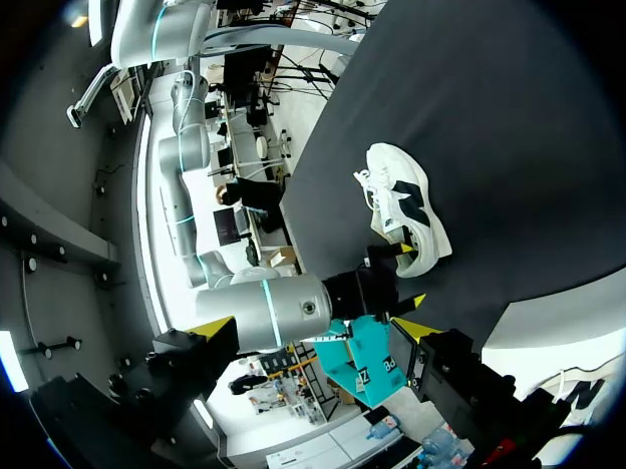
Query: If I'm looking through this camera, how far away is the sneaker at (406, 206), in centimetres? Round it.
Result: Roughly 36 centimetres from the viewpoint.
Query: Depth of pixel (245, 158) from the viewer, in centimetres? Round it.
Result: It's roughly 384 centimetres from the lens.
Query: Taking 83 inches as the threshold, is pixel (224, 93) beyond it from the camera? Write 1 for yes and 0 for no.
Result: 1
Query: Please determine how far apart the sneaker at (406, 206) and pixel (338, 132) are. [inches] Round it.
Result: Straight line: 14 inches.
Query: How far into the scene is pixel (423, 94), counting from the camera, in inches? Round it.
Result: Looks like 12 inches.
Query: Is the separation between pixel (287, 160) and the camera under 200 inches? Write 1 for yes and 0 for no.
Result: 1
